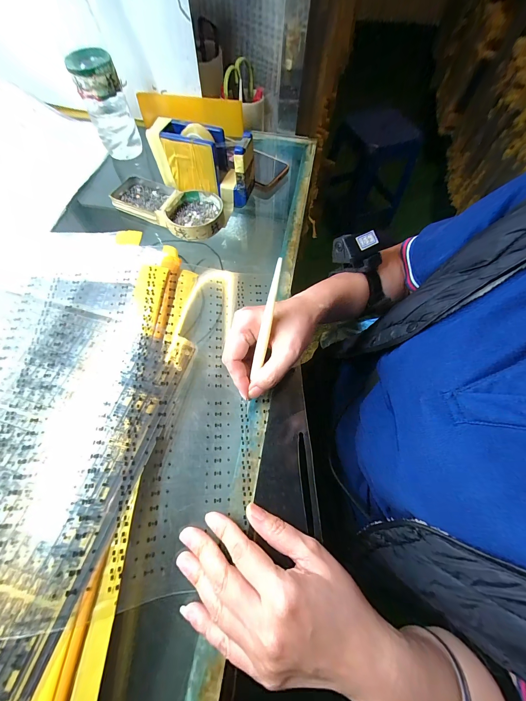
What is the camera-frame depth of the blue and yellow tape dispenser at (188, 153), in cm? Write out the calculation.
Edges: (146, 139), (224, 139)
Real size across the line of sight ≈ 11.4 cm
Size in the image = 224 - 146 = 78 px
Focal length ≈ 250 px
Depth = focal length × real size / size in the image = 250 × 11.4 / 78 = 36.5 cm
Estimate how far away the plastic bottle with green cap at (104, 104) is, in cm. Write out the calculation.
Edges: (82, 48), (135, 158)
Real size across the line of sight ≈ 19.1 cm
Size in the image = √((135 - 82)² + (158 - 48)²) = 122 px
Depth = focal length × real size / size in the image = 250 × 19.1 / 122 = 39.1 cm
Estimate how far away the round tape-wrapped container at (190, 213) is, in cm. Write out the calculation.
Edges: (156, 216), (224, 216)
Real size across the line of sight ≈ 9.7 cm
Size in the image = 224 - 156 = 68 px
Depth = focal length × real size / size in the image = 250 × 9.7 / 68 = 35.7 cm
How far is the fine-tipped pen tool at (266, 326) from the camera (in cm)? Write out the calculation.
Edges: (281, 257), (252, 378)
Real size across the line of sight ≈ 11.6 cm
Size in the image = √((281 - 252)² + (378 - 257)²) = 124 px
Depth = focal length × real size / size in the image = 250 × 11.6 / 124 = 23.4 cm
